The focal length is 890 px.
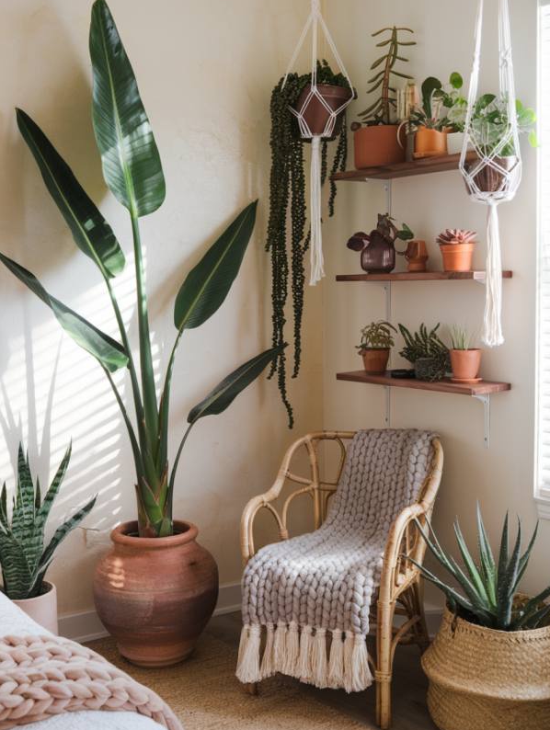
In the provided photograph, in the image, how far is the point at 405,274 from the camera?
3065 mm

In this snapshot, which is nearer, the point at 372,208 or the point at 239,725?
the point at 239,725

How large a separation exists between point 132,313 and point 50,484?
0.68 metres

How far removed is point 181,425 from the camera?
341 cm

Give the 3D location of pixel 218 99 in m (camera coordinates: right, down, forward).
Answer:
(-0.22, -1.02, 3.40)

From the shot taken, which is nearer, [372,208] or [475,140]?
[475,140]

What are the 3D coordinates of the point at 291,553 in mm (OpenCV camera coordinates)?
(52, 614, 2880)

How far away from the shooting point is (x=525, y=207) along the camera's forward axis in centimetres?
283

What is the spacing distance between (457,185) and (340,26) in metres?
0.96

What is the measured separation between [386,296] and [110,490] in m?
1.27

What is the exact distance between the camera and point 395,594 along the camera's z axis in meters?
2.66

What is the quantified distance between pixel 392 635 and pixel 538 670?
0.54m

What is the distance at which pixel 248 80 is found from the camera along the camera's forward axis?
3470 mm

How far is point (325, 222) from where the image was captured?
12.1ft

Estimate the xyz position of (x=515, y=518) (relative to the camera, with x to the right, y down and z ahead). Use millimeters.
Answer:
(792, 507, 2926)

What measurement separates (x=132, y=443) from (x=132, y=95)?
1164mm

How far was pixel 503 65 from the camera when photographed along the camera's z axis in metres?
2.63

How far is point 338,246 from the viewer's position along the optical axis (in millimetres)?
3625

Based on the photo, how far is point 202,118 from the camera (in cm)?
337

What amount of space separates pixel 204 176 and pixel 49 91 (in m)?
0.65
